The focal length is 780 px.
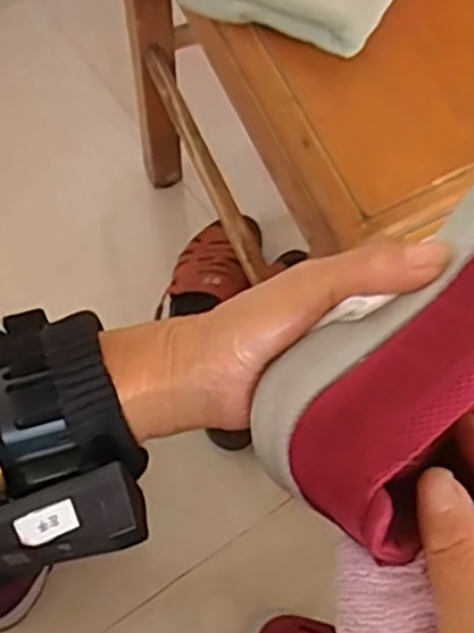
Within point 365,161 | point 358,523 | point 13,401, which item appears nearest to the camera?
point 358,523

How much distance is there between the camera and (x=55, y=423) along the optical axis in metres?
0.320

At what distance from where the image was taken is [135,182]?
95.6 cm

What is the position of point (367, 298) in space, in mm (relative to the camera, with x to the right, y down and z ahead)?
(50, -7, 299)

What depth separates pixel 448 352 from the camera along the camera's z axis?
0.890 feet

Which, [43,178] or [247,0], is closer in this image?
[247,0]

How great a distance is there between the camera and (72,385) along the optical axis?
1.037ft

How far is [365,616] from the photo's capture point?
25.8cm

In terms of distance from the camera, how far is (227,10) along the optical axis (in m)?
0.467

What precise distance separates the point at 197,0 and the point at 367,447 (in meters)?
0.321

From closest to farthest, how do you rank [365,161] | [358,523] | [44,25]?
[358,523] → [365,161] → [44,25]

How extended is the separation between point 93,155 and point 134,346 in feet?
2.183

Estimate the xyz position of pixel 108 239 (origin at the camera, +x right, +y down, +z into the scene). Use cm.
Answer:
(-16.1, -9.7, 97.4)

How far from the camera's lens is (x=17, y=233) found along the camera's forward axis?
3.141 feet

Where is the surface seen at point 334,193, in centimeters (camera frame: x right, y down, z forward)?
(5.5, -7.0, 44.4)

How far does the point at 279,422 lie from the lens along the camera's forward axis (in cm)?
31.1

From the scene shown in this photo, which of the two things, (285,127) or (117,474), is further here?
(285,127)

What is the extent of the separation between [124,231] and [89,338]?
2.132 feet

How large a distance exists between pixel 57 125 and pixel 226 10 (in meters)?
0.530

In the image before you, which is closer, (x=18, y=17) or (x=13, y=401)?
(x=13, y=401)

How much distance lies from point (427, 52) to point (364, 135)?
0.074m

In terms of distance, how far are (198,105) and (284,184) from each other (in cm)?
54.8

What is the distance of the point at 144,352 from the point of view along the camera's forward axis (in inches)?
13.07
